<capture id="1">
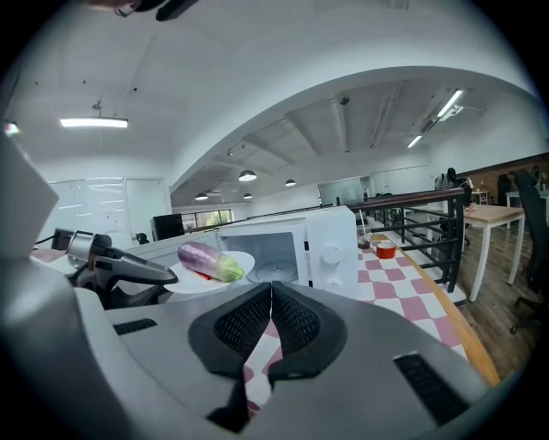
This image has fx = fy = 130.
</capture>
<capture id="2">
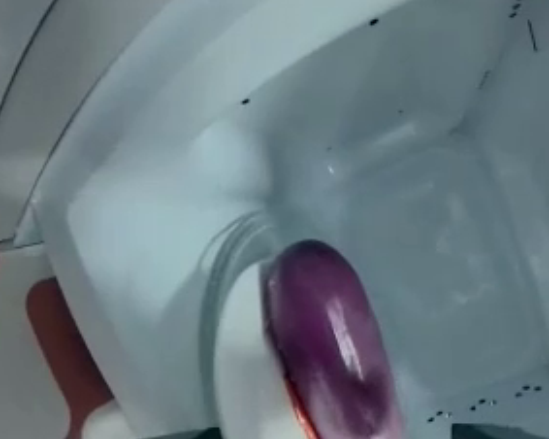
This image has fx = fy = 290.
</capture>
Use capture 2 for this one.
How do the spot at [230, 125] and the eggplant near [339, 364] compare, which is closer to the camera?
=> The eggplant near [339, 364]
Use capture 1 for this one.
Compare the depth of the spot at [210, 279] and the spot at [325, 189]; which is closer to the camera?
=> The spot at [210, 279]
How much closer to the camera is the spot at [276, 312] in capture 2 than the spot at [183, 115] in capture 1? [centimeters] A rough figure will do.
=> 197 centimeters
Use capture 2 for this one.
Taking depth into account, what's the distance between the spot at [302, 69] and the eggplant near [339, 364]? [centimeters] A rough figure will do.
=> 12 centimeters
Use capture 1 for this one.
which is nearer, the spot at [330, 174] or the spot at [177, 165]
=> The spot at [177, 165]
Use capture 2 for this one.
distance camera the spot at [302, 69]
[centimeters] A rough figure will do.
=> 13 centimeters
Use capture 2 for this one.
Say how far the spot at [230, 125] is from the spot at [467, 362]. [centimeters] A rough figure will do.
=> 32 centimeters
